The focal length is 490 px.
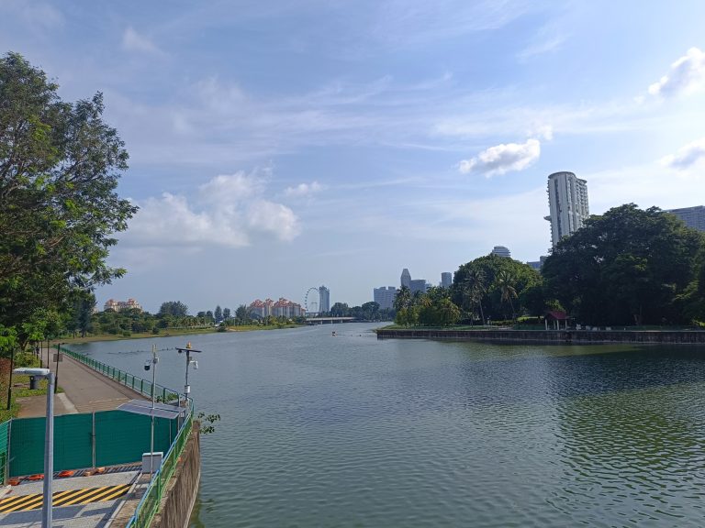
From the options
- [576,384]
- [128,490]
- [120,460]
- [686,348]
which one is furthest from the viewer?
[686,348]

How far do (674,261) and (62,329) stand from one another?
287 feet

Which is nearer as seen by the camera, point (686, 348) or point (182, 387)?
point (182, 387)

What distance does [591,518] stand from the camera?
15.9m

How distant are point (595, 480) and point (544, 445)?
4.56m

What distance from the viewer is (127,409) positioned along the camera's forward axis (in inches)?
600

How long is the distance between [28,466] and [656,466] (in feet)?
79.0

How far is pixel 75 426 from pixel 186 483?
4.48 m

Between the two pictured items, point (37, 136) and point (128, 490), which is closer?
point (128, 490)

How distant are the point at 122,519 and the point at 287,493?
24.4 ft

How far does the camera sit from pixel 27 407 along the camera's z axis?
96.1 feet

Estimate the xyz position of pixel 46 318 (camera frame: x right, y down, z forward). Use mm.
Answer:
(-19796, 3532, 31547)

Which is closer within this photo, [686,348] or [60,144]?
[60,144]

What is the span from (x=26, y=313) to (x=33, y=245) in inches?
350

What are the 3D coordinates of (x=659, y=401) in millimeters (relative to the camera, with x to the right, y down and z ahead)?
(20396, 9116, 32406)

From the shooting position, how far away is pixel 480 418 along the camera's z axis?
29.8 metres

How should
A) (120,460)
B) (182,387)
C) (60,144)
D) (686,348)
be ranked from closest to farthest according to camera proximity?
(120,460)
(60,144)
(182,387)
(686,348)

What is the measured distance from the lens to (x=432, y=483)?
19.4 m

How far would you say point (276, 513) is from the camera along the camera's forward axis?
17.0m

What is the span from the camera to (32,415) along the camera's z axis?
26.5 m

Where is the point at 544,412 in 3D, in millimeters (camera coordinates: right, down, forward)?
(12183, 9392, 30906)

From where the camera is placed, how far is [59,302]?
94.7 feet

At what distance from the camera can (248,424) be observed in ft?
99.0
